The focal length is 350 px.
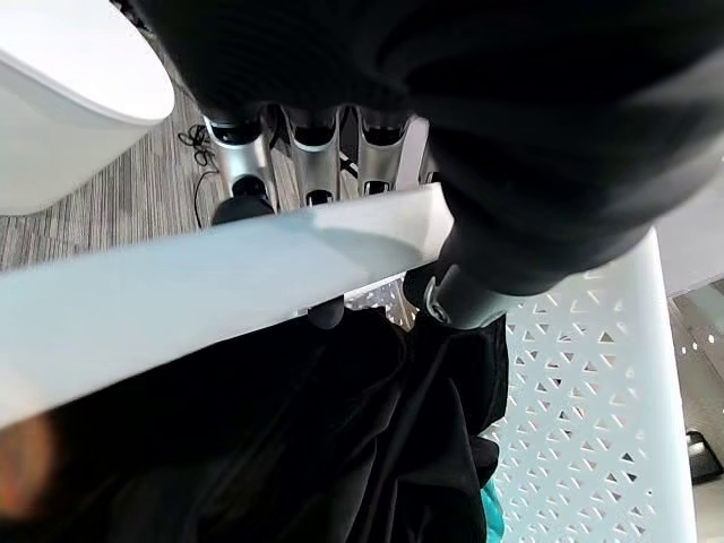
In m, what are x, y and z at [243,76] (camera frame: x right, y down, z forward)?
(-0.023, -0.040, 0.065)

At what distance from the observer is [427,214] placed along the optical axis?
116mm

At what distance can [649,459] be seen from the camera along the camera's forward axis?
0.172 meters

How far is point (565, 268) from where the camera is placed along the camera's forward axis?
0.080m

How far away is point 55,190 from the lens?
0.709 metres

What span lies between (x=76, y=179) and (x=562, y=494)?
93.2 cm

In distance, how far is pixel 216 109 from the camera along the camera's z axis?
8.0cm

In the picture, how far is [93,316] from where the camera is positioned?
0.249ft

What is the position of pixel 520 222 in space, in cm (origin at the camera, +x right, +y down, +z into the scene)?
(2.9, -1.4, 6.8)

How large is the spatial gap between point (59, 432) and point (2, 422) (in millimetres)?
28

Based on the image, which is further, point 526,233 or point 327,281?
point 327,281

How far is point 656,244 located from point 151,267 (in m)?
0.196

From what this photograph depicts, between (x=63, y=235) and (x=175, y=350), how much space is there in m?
0.965

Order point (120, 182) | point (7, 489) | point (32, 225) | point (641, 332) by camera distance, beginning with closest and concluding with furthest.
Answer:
point (7, 489) → point (641, 332) → point (32, 225) → point (120, 182)

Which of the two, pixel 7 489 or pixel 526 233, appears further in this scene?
pixel 7 489

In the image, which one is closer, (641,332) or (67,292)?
(67,292)

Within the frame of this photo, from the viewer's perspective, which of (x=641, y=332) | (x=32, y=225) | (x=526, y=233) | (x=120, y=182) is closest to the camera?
(x=526, y=233)

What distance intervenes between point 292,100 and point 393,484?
119 millimetres

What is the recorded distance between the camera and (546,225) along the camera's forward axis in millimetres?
67

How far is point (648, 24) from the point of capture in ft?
0.130

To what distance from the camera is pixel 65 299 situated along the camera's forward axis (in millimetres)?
72

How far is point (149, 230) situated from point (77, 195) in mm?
171

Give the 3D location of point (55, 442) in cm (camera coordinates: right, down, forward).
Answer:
(-8.7, 4.1, 9.8)
